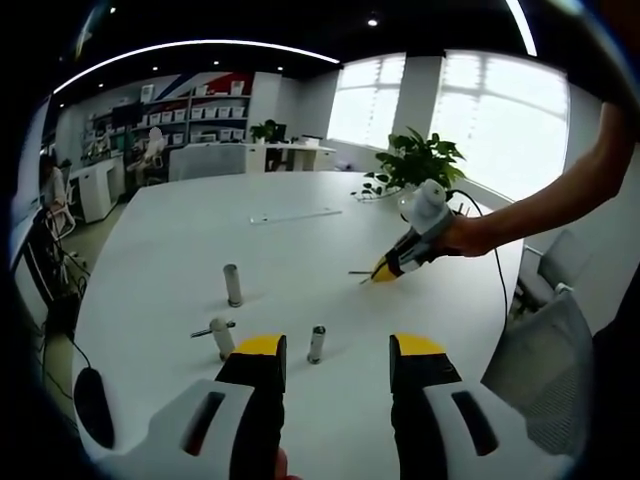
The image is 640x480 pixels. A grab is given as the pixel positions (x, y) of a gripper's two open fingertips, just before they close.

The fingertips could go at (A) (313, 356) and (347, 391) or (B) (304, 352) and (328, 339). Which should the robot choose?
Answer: B

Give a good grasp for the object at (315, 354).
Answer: [[301, 342], [332, 348]]

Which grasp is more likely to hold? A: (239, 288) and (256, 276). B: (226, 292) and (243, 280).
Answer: B

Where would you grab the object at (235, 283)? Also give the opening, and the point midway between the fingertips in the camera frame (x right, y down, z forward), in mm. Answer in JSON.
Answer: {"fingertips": [[220, 277], [246, 292]], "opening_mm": 52, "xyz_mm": [-144, 57, 271]}

